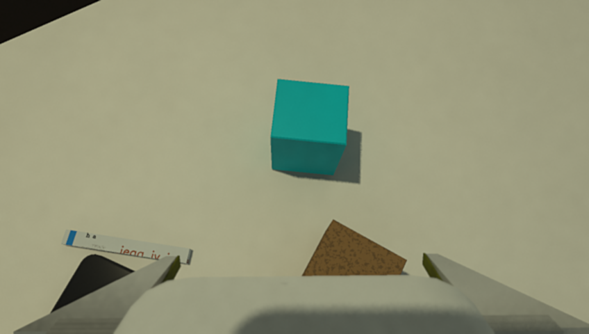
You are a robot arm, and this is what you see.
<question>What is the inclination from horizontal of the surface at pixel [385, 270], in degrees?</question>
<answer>0°</answer>
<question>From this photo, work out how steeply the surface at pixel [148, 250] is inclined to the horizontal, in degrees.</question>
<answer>0°</answer>
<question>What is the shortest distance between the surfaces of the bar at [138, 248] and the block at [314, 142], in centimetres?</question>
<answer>9.7 cm</answer>
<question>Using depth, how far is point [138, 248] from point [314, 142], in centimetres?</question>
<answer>16.7 cm</answer>
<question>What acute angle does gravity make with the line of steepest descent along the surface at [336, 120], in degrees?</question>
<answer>90°</answer>
